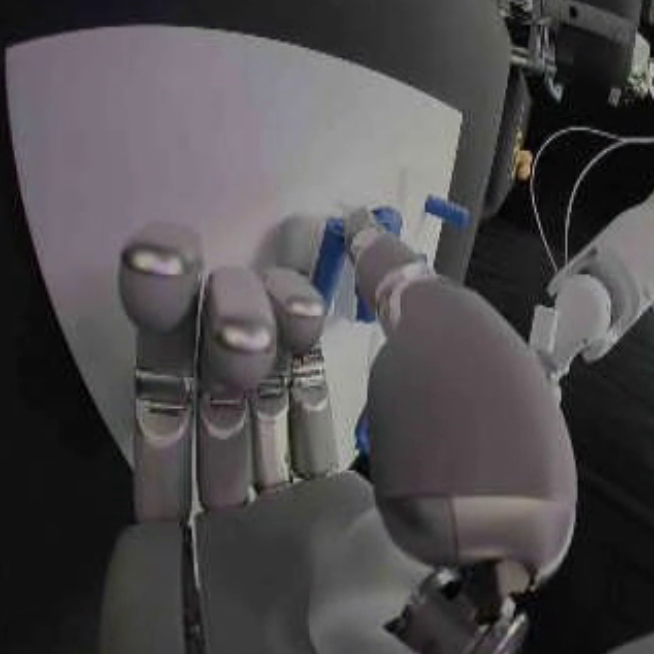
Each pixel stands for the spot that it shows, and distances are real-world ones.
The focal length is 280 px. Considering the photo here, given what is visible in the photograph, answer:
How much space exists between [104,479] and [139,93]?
0.420 feet

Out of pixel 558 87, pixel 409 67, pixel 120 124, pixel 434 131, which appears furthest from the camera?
pixel 558 87

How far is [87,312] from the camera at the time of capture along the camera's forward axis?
75mm

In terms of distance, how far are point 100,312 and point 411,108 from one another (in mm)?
227

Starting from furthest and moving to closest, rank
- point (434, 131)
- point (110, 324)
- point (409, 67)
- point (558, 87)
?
point (558, 87), point (434, 131), point (409, 67), point (110, 324)

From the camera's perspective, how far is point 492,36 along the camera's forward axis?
0.976ft

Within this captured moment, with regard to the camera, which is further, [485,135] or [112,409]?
[485,135]

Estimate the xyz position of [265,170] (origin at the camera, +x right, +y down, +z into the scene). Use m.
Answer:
(-0.028, -0.055, 0.113)

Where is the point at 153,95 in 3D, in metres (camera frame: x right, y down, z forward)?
(-0.057, -0.059, 0.067)

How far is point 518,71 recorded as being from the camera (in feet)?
2.740

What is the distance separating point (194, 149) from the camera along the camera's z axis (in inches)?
3.40

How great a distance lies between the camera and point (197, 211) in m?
0.097

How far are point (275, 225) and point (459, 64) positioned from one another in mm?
285

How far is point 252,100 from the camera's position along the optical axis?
0.312 ft

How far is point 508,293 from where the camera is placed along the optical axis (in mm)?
1477

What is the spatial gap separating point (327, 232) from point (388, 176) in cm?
8.9

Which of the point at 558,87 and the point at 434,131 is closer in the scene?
the point at 434,131

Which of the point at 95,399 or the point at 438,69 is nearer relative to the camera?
the point at 95,399

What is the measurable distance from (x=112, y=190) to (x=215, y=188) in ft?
0.131

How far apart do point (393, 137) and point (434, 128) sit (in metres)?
0.086

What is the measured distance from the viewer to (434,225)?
32.3cm

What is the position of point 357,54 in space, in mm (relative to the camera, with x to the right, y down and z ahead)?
(17, -126, 129)

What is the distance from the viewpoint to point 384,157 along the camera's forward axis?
181 millimetres
